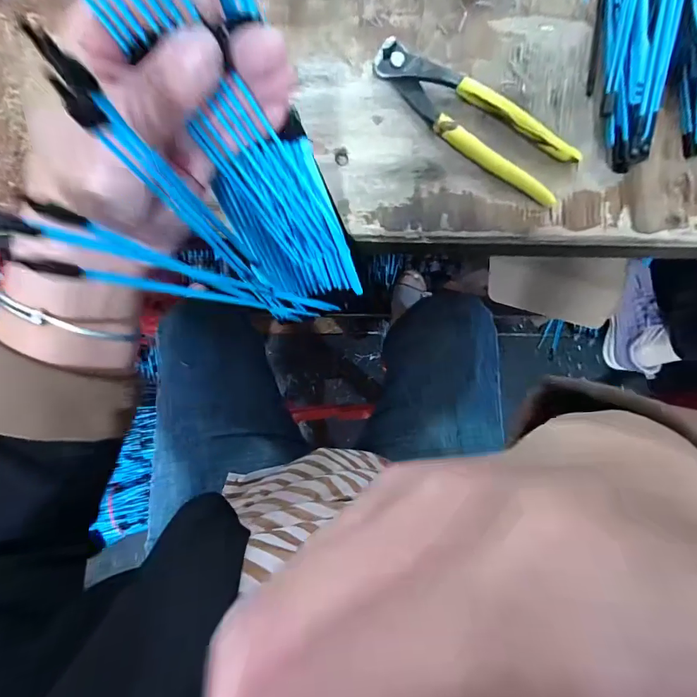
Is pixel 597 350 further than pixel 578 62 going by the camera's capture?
Yes

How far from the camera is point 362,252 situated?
827 mm

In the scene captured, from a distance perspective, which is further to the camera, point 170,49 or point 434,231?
point 434,231

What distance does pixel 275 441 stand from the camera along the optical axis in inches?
18.12

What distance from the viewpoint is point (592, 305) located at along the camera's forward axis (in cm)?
75.3

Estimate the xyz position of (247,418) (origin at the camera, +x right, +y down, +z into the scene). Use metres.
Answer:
(-0.113, 0.079, 0.442)

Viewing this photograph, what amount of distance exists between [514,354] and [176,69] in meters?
1.111

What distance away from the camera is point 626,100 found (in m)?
0.294

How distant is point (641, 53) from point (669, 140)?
0.067 metres

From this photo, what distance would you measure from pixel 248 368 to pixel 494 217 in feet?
1.012

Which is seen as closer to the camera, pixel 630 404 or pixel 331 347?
pixel 630 404

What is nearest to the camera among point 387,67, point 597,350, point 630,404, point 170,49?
point 170,49

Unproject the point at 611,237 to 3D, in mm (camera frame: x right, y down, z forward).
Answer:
(202, -85, 302)

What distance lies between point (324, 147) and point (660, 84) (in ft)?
0.821

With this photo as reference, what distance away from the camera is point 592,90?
305 mm

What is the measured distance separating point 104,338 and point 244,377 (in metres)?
0.260

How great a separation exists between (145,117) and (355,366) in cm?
93.0

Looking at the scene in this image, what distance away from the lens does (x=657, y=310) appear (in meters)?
0.856

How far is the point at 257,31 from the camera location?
0.155 meters

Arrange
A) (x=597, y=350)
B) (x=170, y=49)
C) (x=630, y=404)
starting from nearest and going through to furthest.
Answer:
(x=170, y=49) < (x=630, y=404) < (x=597, y=350)

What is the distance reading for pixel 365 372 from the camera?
105.7 cm

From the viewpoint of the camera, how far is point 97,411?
20.3 cm

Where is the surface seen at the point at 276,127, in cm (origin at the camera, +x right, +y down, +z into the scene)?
(-3.4, -10.5, 18.7)
